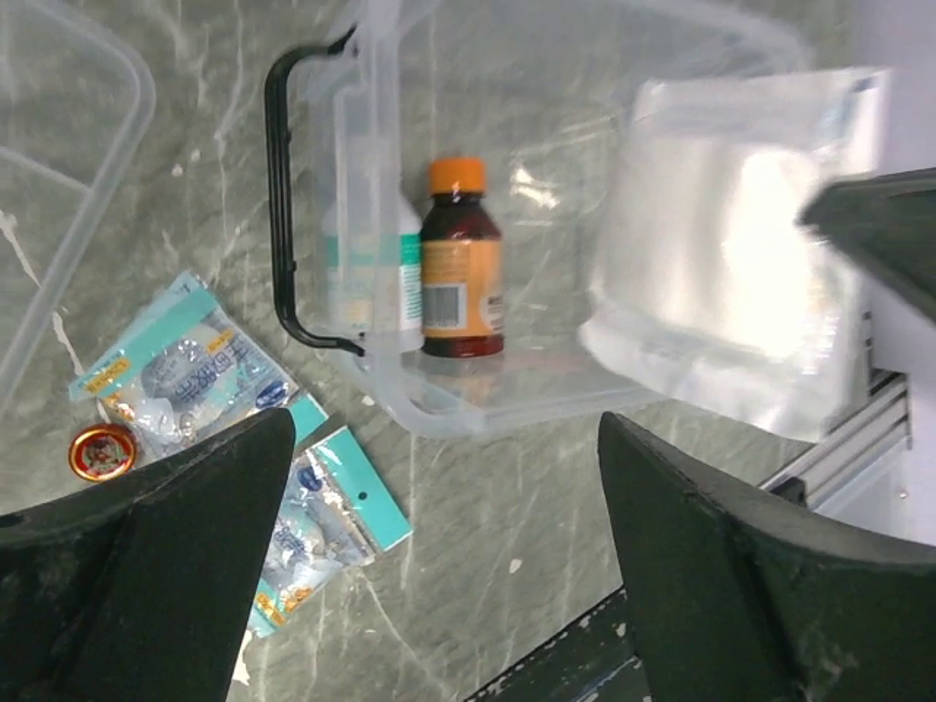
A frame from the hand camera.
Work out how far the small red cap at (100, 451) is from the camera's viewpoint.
250 mm
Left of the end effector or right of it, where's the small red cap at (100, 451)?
left
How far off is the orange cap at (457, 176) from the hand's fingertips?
170 mm
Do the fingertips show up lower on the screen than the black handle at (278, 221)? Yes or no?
yes
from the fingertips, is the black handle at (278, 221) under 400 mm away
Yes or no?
yes
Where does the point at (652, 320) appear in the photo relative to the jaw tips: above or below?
above
